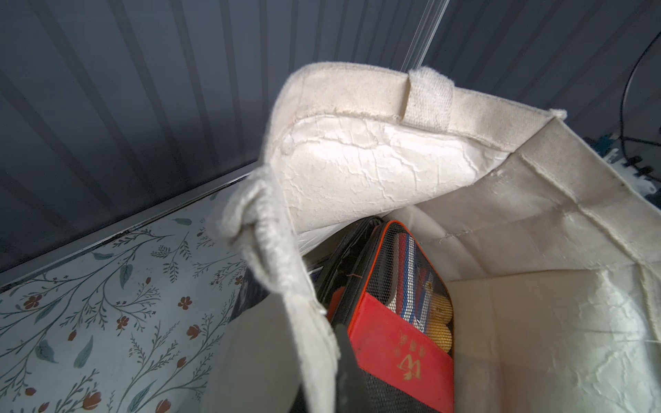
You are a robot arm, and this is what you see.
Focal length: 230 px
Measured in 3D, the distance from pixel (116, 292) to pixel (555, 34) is 874 millimetres.
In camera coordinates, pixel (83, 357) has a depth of 272 millimetres.
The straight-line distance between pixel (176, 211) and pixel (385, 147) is 394 millimetres.
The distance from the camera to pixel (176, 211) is 396 millimetres.
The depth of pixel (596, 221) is 153 millimetres.
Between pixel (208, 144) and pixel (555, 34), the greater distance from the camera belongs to pixel (555, 34).
